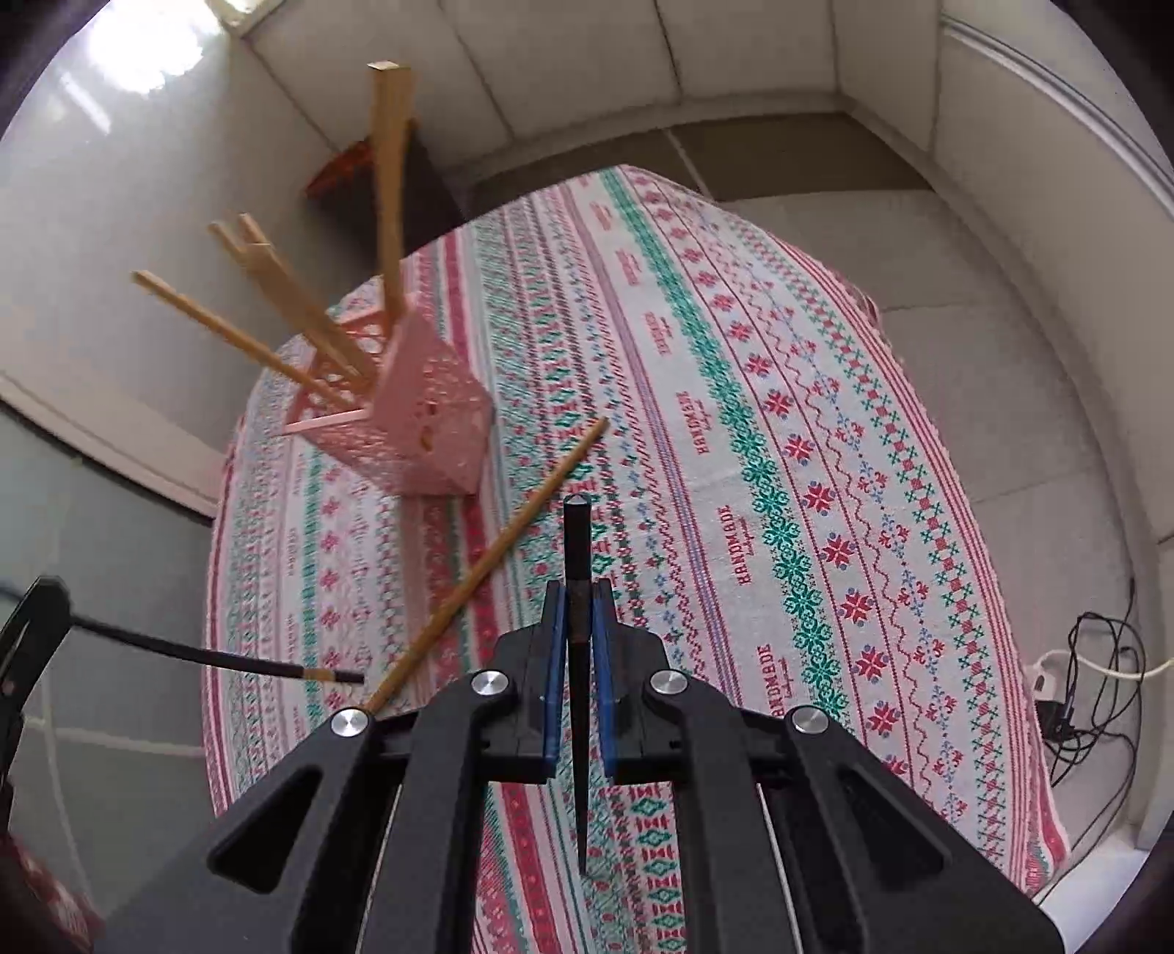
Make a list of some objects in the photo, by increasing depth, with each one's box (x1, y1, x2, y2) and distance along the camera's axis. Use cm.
1. patterned tablecloth: [205, 167, 1068, 952]; 21.0 cm
2. pink plastic basket: [284, 307, 493, 495]; 22.0 cm

